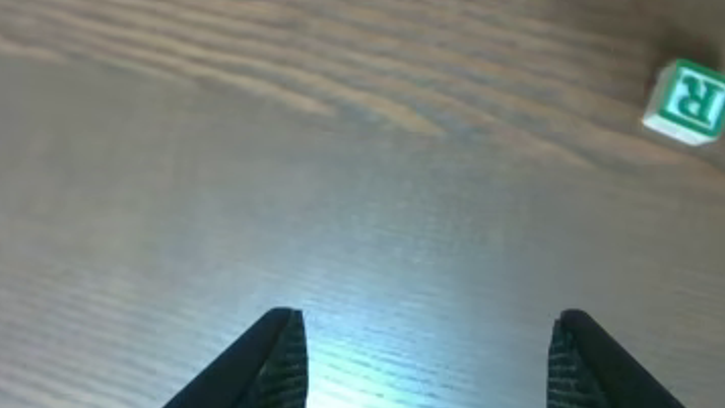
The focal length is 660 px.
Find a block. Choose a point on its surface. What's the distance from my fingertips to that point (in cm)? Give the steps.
Where the fingertips would meet: pixel (414, 341), depth ≈ 9.5 cm
Block: pixel (693, 94), depth ≈ 30.4 cm
Ahead = object depth - fingertip depth = 30.4 - 9.5 = 20.9 cm
Right of the fingertips ≈ 12.6 cm
Down from the fingertips ≈ -4.0 cm
Straight-line distance = √(ahead² + right² + down²) = √(20.9² + 12.6² + (-4.0)²) = 24.7 cm
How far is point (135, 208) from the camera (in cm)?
35.2
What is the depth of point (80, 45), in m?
0.369
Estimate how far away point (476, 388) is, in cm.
32.2
